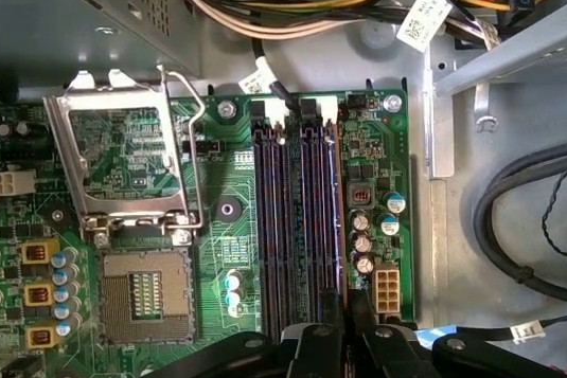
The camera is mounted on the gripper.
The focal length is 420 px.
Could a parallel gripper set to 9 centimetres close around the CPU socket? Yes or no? yes
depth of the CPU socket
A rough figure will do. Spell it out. eighteen centimetres
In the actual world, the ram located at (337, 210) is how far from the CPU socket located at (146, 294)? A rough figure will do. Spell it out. nine centimetres
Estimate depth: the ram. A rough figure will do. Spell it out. eighteen centimetres
